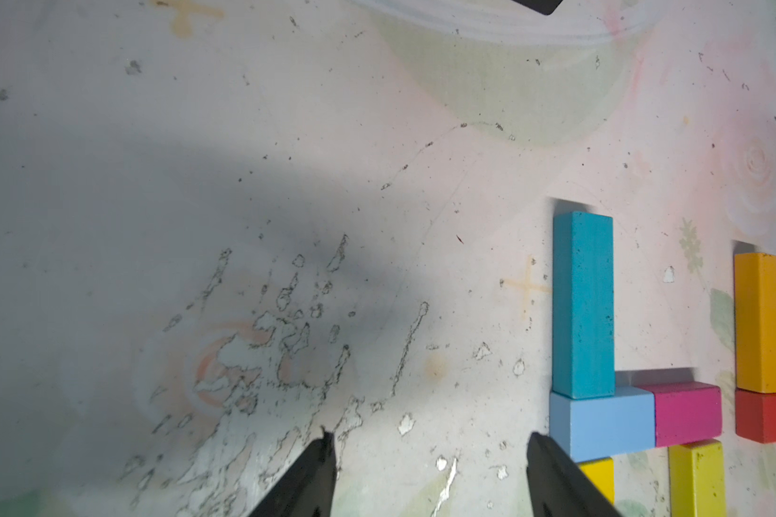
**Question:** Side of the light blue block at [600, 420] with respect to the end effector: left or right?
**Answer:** right

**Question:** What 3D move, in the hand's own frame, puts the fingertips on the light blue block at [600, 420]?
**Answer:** right: 0.083 m; down: 0.053 m; forward: 0.044 m

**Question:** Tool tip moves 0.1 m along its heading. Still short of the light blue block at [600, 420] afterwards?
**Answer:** no

